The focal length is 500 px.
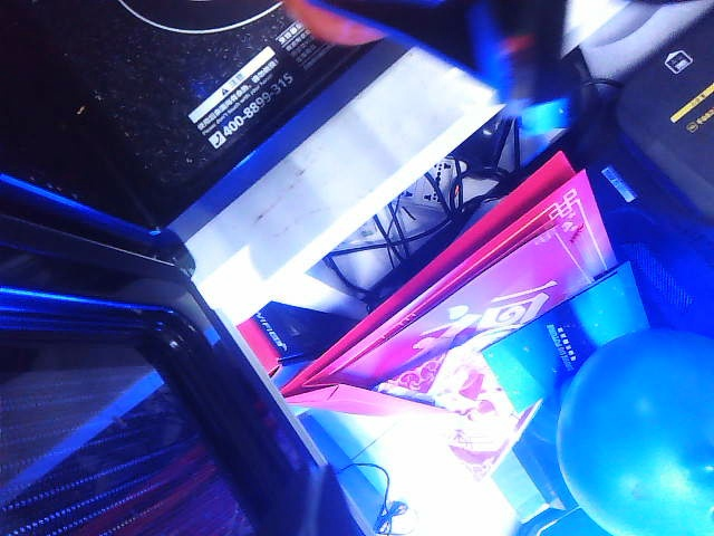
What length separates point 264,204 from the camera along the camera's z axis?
0.35 meters

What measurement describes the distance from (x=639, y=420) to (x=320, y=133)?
39.3 centimetres

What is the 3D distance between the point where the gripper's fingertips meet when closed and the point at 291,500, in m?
0.01

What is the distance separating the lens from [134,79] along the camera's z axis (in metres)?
0.31

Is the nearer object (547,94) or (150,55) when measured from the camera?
(547,94)

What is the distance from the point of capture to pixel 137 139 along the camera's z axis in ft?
0.98

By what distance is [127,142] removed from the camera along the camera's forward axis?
11.84 inches

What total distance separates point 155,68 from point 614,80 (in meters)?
0.51

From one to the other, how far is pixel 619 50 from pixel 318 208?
43.1 centimetres

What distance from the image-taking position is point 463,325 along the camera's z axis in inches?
24.35

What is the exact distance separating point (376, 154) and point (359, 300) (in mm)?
435

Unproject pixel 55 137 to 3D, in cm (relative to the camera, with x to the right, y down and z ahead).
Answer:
(-17.0, -7.2, 27.7)

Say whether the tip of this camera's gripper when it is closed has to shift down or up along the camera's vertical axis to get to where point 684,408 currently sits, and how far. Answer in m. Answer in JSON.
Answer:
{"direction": "down", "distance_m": 0.087}

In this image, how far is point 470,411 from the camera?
0.81m

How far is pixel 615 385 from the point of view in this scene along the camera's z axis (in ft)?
1.67

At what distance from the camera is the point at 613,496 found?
18.78 inches

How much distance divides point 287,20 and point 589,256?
475 mm

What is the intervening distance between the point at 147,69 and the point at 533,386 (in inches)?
25.22

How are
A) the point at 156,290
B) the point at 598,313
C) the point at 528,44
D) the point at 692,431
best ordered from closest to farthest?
the point at 528,44
the point at 156,290
the point at 692,431
the point at 598,313

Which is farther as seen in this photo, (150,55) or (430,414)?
(430,414)

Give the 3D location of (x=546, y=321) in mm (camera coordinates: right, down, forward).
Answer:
(250, 72, 706)

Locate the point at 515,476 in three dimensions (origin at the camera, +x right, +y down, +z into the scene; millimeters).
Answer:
(234, 324, 797)

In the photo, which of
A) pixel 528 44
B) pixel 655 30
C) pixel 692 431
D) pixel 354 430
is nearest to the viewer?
pixel 528 44

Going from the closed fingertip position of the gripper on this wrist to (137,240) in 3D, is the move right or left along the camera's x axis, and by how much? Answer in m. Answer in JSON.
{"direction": "left", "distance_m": 0.112}

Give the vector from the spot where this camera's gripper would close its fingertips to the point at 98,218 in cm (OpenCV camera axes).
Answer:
(-11.8, -6.2, 14.8)

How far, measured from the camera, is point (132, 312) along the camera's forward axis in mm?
240

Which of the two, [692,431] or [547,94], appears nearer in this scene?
[547,94]
